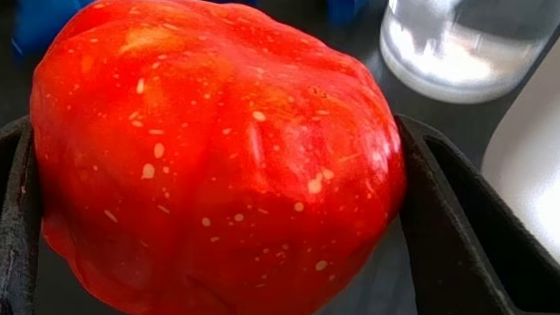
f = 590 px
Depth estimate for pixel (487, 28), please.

9.9 in.

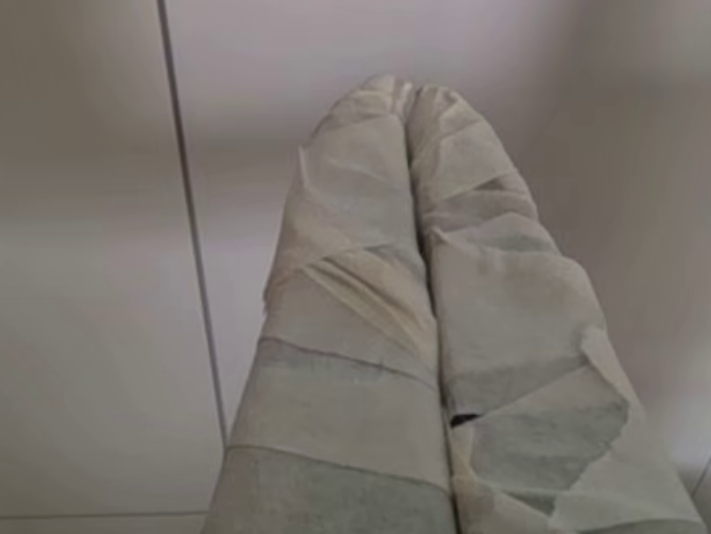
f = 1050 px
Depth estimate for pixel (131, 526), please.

41.5 in.

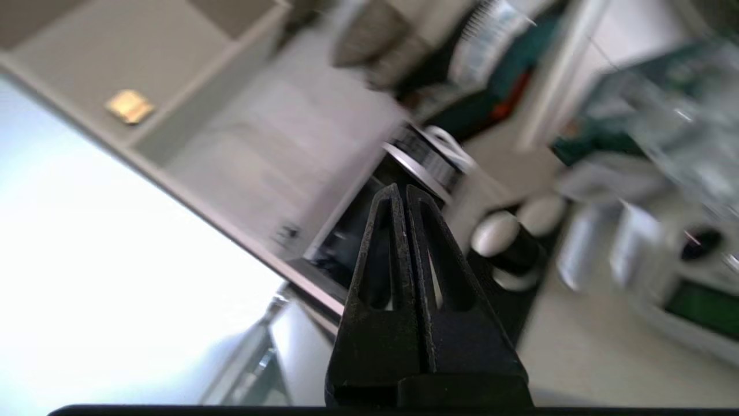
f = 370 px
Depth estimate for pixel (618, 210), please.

22.3 in.

